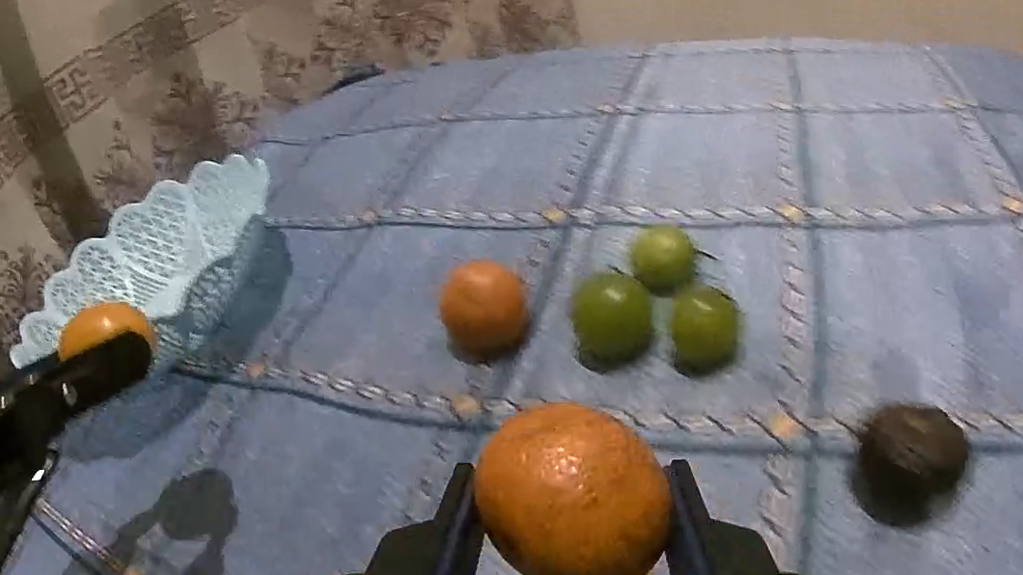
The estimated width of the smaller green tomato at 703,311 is 0.026 metres.
